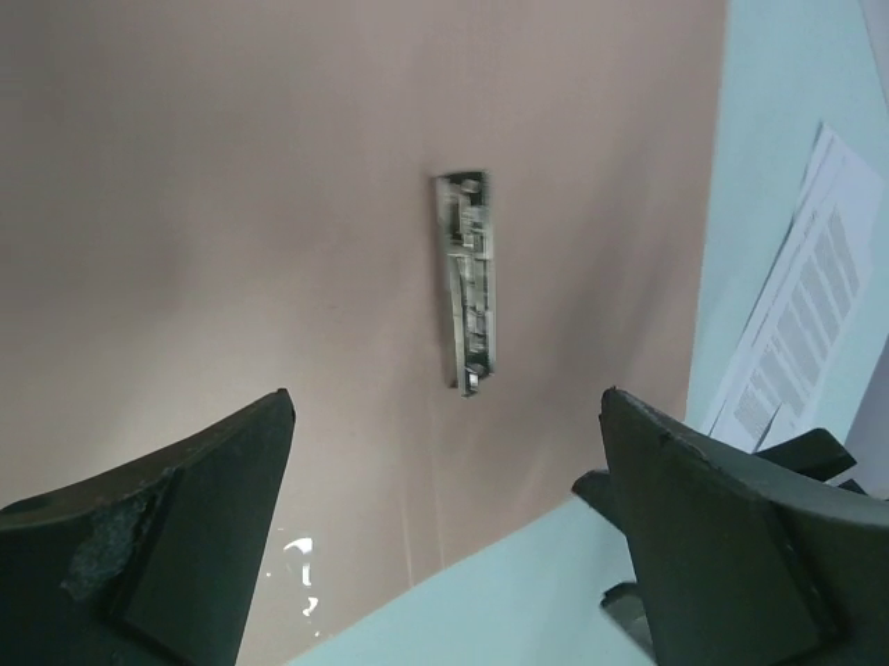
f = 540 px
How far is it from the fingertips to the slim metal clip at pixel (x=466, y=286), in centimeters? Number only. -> 11.0
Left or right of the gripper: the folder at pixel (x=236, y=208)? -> left
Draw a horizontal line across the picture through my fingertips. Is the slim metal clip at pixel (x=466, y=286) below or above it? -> above
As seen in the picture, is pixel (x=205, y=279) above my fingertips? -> yes
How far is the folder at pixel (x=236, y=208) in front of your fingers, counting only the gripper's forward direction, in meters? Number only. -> 0.067
